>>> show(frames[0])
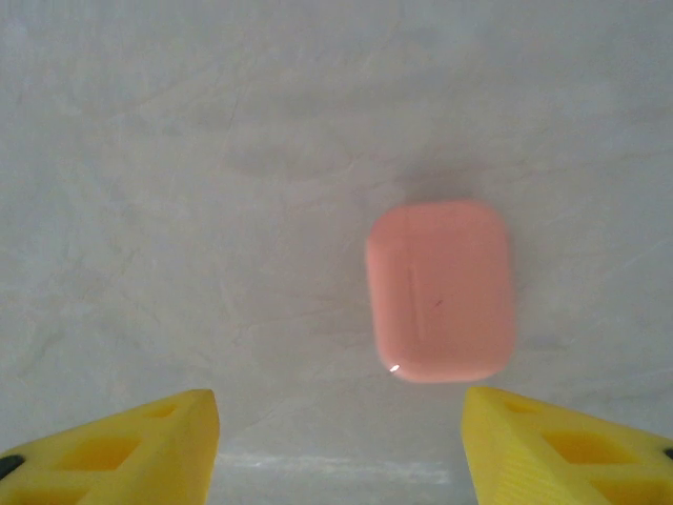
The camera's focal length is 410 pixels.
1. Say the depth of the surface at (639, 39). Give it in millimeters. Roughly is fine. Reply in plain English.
Depth: 121 mm.
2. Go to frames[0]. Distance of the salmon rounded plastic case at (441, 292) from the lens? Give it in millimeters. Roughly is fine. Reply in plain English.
That's 129 mm.
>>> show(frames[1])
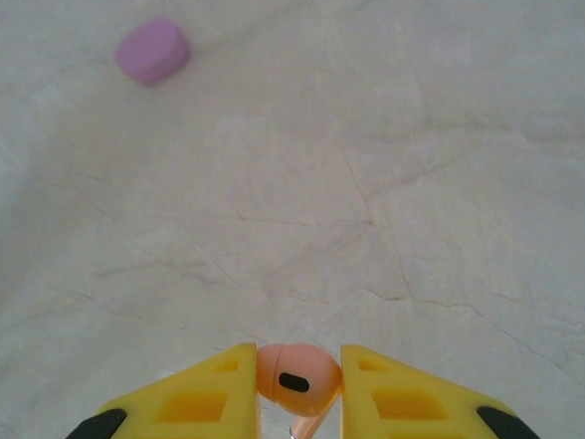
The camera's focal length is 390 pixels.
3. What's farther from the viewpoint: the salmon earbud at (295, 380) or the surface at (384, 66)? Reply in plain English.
The surface at (384, 66) is the farther one.
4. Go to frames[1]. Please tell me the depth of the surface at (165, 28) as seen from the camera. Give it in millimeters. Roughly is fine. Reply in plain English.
It's about 315 mm away.
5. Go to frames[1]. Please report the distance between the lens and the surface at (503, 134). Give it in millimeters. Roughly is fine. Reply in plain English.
Around 260 mm.
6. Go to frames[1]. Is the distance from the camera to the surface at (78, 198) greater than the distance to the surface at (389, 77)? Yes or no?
Yes.
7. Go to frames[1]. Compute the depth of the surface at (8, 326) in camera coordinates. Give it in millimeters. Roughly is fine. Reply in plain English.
That's 343 mm.
